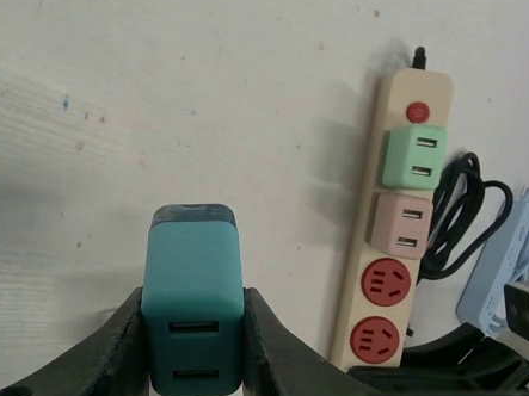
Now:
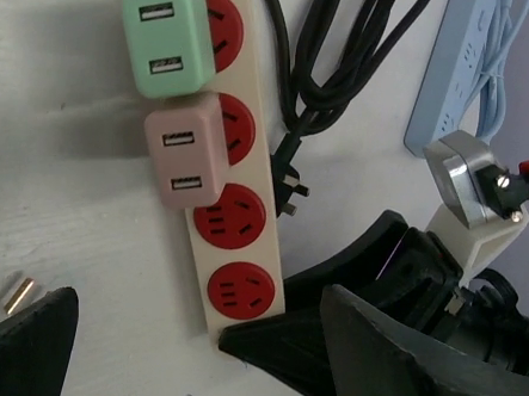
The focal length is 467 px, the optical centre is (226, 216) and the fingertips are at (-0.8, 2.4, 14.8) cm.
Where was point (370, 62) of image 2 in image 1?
[469, 247]
